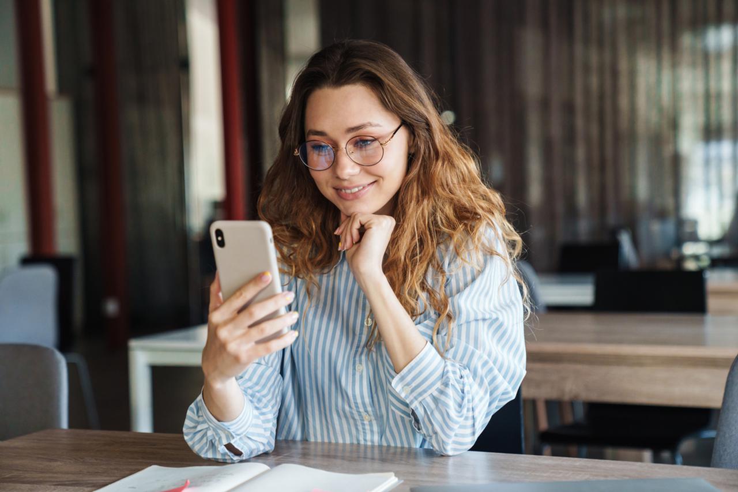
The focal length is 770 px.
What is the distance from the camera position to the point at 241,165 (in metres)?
7.29

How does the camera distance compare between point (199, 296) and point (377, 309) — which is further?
point (199, 296)

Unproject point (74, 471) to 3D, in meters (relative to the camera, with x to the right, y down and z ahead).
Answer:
(-0.45, 0.34, 1.17)

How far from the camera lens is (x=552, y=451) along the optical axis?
347 cm

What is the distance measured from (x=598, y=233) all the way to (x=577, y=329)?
4.35 m

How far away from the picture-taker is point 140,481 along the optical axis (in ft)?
3.55

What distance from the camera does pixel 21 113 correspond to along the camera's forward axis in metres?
7.12

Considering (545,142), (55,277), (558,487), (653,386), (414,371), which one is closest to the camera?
(558,487)

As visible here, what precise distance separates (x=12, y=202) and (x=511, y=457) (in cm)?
714

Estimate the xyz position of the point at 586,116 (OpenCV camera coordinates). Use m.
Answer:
(1.83, -1.09, 6.49)

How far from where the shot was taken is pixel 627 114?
639 cm

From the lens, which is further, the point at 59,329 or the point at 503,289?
the point at 59,329

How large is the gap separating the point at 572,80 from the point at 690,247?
1.71 m

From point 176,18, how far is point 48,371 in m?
5.94

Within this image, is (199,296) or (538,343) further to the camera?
(199,296)

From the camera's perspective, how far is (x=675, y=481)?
3.27 feet

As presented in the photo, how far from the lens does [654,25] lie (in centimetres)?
630

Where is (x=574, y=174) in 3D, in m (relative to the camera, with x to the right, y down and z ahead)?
(1.75, -0.61, 6.56)

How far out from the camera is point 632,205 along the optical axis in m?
6.47

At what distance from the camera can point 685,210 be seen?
20.8 ft

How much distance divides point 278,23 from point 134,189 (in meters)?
2.08

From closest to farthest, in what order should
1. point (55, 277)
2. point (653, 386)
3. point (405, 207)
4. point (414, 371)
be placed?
point (414, 371) → point (405, 207) → point (653, 386) → point (55, 277)

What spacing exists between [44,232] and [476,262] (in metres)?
5.96
